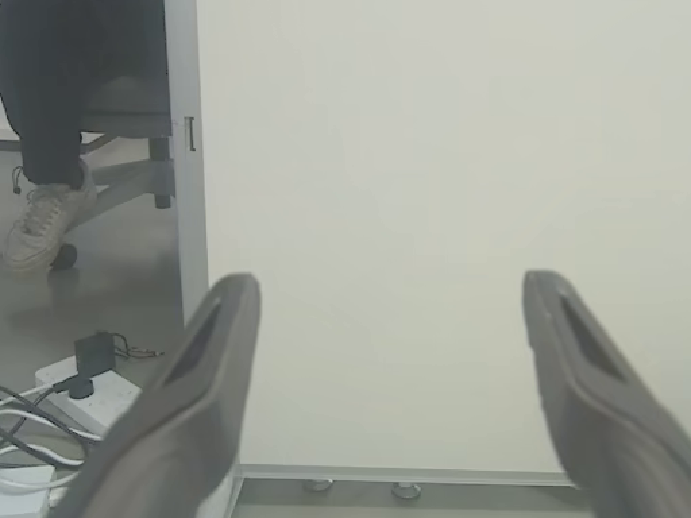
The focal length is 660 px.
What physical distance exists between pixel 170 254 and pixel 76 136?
15.91 inches

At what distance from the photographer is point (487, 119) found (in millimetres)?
653

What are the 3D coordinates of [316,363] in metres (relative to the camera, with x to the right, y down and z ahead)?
(-0.032, 0.121, 0.772)

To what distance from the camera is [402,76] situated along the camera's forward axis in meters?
0.642

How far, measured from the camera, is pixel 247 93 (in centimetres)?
65.7

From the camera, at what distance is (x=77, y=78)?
54.48 inches

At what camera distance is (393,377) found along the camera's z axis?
2.538 ft

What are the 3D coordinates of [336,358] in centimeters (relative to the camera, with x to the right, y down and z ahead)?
(-0.9, 11.4, 76.7)

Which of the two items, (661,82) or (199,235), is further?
(199,235)

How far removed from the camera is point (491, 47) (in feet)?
2.055

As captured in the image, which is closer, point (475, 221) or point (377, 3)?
point (377, 3)

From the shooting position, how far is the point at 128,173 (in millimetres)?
1762

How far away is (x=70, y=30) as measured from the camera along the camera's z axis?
4.424ft

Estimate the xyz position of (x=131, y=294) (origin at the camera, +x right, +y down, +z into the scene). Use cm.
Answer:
(-46.4, 7.8, 148.8)

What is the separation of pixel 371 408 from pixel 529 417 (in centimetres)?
19.1

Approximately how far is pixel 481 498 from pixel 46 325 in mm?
916

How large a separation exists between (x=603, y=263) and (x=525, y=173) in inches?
5.51

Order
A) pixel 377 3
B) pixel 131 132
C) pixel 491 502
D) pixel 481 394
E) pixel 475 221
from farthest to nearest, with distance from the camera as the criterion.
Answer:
pixel 131 132
pixel 491 502
pixel 481 394
pixel 475 221
pixel 377 3

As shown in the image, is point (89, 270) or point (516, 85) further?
point (89, 270)

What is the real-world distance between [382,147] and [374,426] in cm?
34.3

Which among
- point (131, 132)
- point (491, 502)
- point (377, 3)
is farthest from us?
point (131, 132)

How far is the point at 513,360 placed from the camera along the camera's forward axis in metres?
0.755

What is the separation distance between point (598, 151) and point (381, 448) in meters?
0.435
